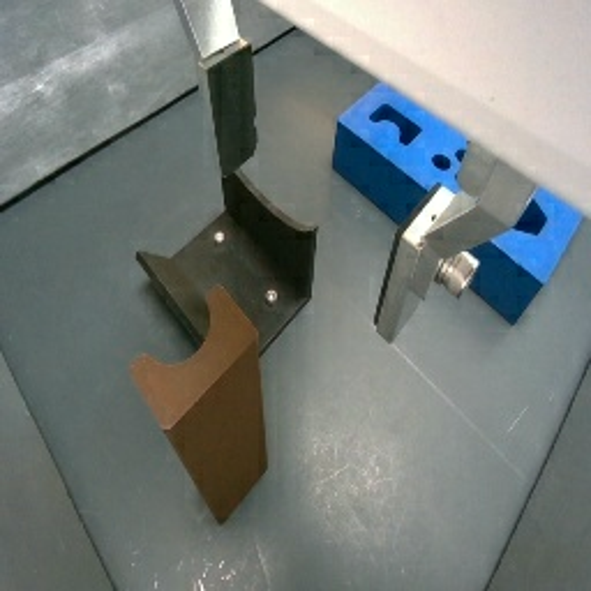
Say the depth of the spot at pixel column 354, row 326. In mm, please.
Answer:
About 332 millimeters
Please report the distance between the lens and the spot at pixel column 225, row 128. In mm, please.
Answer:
About 149 millimeters
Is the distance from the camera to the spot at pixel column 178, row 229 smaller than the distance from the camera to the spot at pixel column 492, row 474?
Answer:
No
